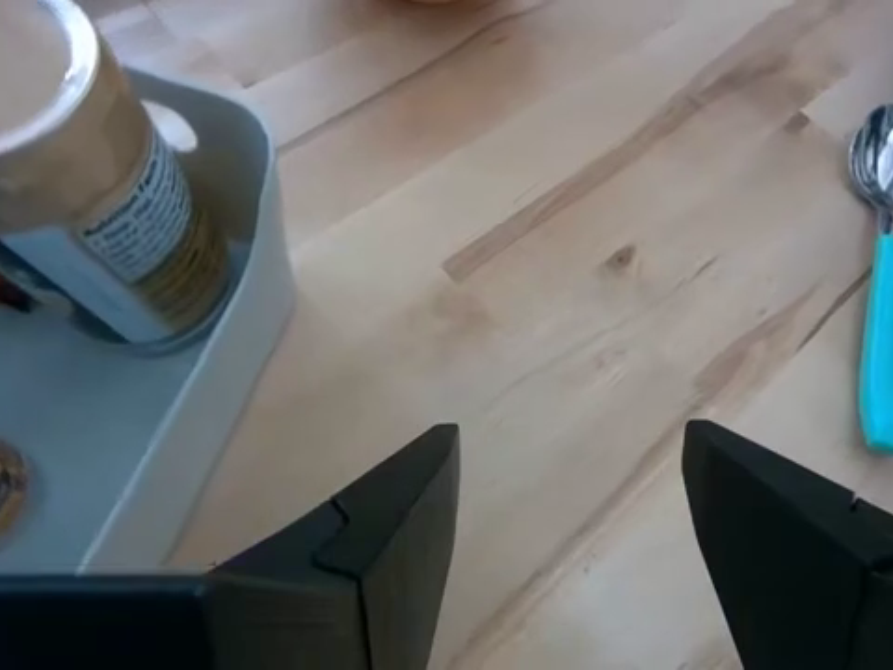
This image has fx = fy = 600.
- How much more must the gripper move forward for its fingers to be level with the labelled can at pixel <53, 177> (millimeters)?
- Approx. 44 millimeters.
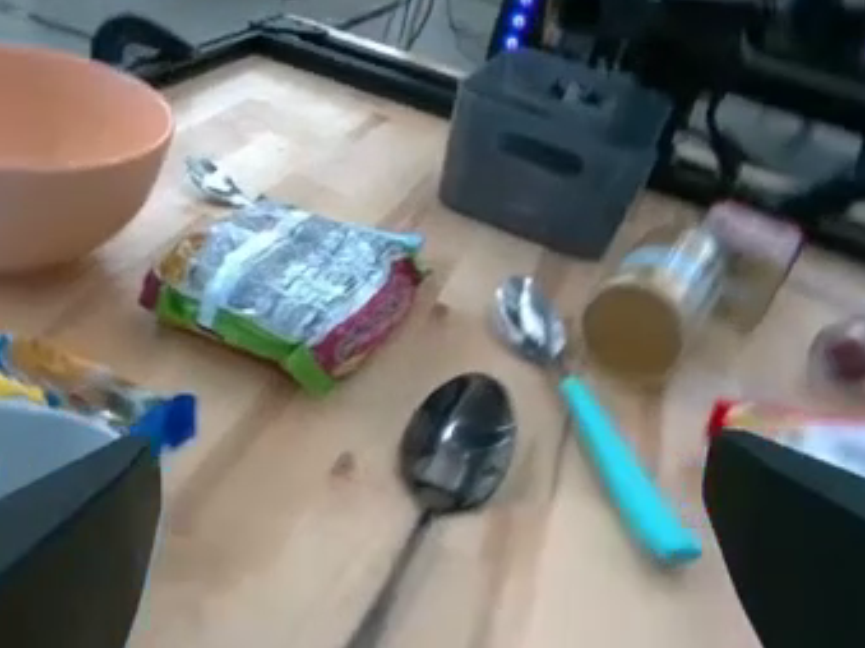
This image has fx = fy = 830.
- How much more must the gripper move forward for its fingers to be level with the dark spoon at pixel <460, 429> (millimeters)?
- Approx. 208 millimeters.
